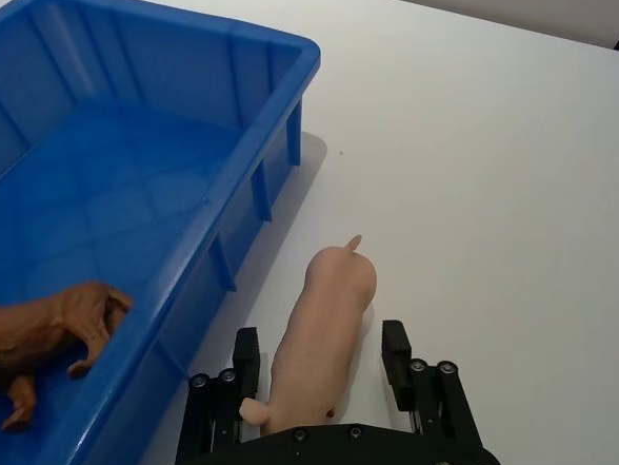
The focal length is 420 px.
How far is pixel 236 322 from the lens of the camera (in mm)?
205

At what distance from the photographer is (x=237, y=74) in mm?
241

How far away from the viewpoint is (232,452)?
0.352ft

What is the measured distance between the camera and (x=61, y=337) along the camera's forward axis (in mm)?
177

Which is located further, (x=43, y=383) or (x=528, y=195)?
(x=528, y=195)

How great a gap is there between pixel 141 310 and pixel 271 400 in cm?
5.6

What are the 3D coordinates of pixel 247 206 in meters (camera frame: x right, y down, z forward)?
(-0.030, -0.013, 0.204)

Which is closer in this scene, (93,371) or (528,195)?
(93,371)

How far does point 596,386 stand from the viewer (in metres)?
0.19

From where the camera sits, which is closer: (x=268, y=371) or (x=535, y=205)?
(x=268, y=371)

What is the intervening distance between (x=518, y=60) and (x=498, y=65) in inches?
0.75

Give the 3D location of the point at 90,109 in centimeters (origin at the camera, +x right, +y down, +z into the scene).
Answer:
(-15.0, -8.4, 28.1)

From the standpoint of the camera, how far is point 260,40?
0.22 m

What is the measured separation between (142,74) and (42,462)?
8.96 inches

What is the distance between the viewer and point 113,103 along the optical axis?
0.28 metres

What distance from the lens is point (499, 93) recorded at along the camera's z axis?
0.31 meters

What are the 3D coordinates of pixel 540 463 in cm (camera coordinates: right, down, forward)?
(9.6, 9.6, 17.0)

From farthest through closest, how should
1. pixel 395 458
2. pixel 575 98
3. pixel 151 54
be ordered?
pixel 575 98 > pixel 151 54 > pixel 395 458

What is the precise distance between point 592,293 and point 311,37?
0.924ft

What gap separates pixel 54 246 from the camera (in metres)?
0.22

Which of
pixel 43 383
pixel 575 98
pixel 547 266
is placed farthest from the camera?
pixel 575 98

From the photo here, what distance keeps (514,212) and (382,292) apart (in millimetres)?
101

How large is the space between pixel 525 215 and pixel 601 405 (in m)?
0.11
